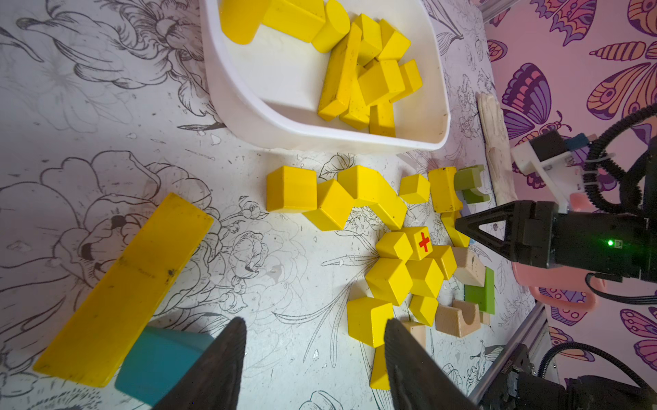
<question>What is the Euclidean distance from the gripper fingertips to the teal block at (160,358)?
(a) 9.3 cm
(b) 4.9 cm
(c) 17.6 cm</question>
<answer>a</answer>
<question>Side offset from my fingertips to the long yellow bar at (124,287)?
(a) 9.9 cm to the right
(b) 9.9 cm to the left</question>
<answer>b</answer>
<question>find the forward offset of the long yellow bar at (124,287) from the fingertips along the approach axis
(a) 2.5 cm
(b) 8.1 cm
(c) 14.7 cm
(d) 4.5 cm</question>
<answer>a</answer>
